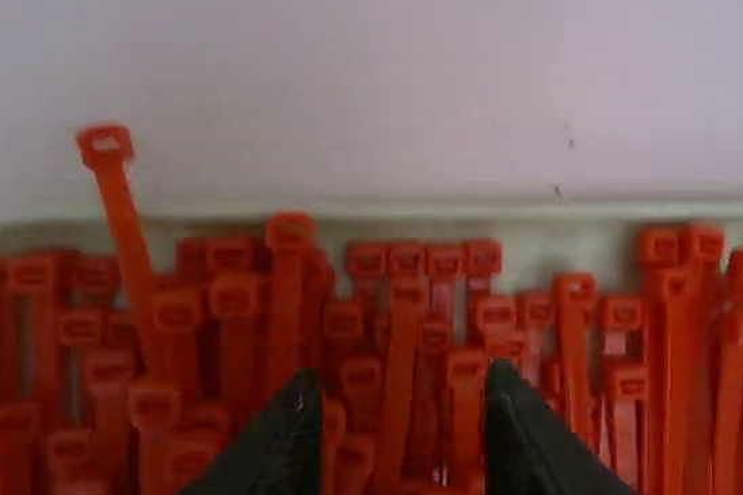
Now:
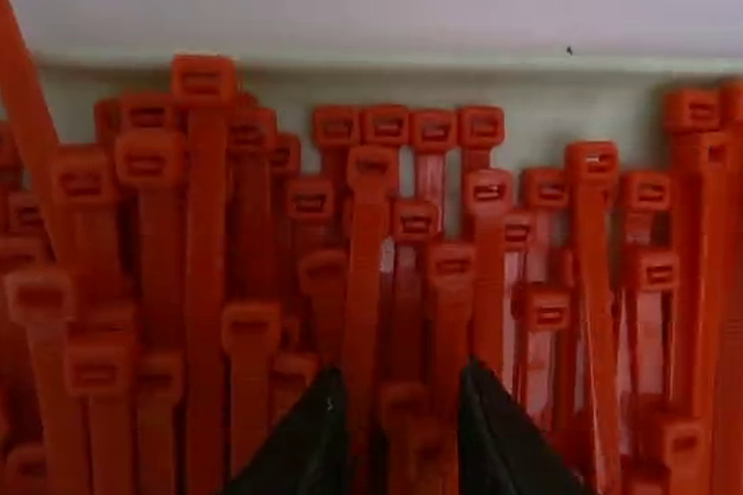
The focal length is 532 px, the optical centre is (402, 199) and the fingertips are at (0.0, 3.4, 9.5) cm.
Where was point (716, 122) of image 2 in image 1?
[676, 258]
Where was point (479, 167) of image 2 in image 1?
[483, 293]
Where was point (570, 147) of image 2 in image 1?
[556, 276]
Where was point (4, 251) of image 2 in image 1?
[103, 362]
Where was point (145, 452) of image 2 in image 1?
out of view
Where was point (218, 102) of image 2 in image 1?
[299, 250]
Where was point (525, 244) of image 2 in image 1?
[519, 357]
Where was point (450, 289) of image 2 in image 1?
[464, 389]
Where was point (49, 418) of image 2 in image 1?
out of view
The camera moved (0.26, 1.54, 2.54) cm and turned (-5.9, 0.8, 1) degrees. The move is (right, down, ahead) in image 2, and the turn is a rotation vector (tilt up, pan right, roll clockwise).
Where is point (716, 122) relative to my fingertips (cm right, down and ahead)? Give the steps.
In image 1: (676, 258)
Lens distortion: small
Without the rotation = (676, 258) rotated by (5.9, -0.8, -1) degrees = (666, 198)
Disparity in y = 198 - 122 = 76 px
Pixels from centre = 198 - 199 = -1 px
Depth = (focal length * move down - pixels from centre * move ahead) / disparity = (532 * 1.54 - (-1) * 2.54) / 76 = (819.28 - (-2.54)) / 76 = 821.82 / 76 = 10.8 cm
Right of the camera = (x - centre x) * depth / focal length = (716 - 402) * 10.8 / 532 = 6.4 cm
Down from the camera = (y - centre y) * depth / focal length = (122 - 199) * 10.8 / 532 = -1.6 cm
From the fingertips = (right, down, depth) - fingertips = (6.4, -1.6, 10.8) - (0.0, 3.4, 9.5) = (6.4, -5.0, 1.3) cm
Between the fingers? no
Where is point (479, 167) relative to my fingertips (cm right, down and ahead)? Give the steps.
In image 1: (483, 293)
Lens distortion: small
Without the rotation = (483, 293) rotated by (5.9, -0.8, -1) degrees = (476, 236)
Disparity in y = 236 - 167 = 69 px
Pixels from centre = 236 - 199 = 37 px
Depth = (focal length * move down - pixels from centre * move ahead) / disparity = (532 * 1.54 - 37 * 2.54) / 69 = (819.28 - 93.98) / 69 = 725.3 / 69 = 10.5 cm
Right of the camera = (x - centre x) * depth / focal length = (479 - 402) * 10.5 / 532 = 1.5 cm
Down from the camera = (y - centre y) * depth / focal length = (167 - 199) * 10.5 / 532 = -0.6 cm
From the fingertips = (right, down, depth) - fingertips = (1.5, -0.6, 10.5) - (0.0, 3.4, 9.5) = (1.5, -4.0, 1.0) cm
Between the fingers? no
